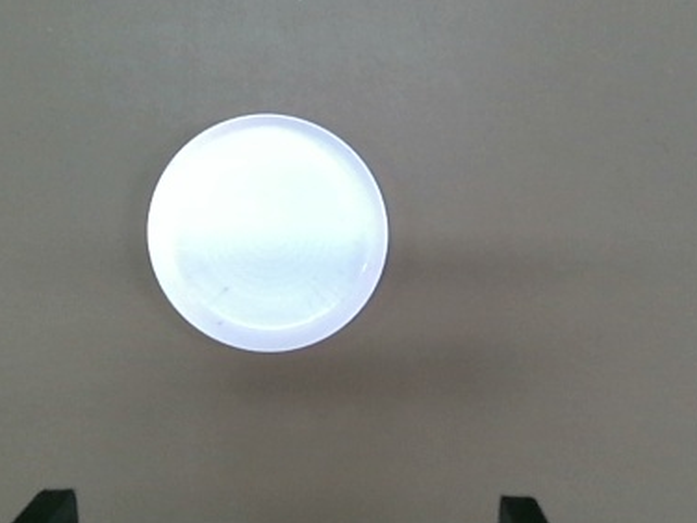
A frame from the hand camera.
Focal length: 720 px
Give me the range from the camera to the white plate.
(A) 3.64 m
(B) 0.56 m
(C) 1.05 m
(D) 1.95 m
B
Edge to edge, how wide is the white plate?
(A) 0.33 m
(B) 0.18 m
B
